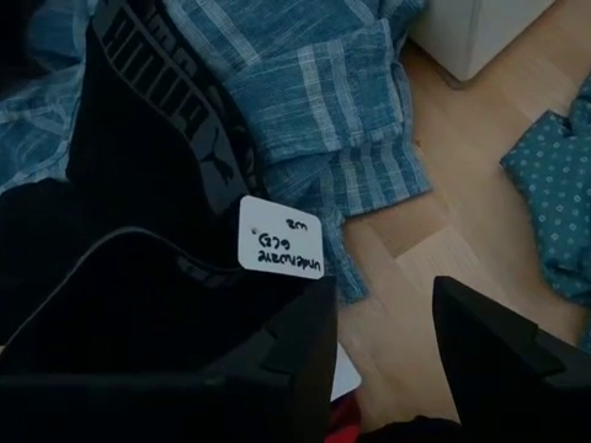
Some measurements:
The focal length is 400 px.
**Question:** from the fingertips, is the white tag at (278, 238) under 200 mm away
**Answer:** Yes.

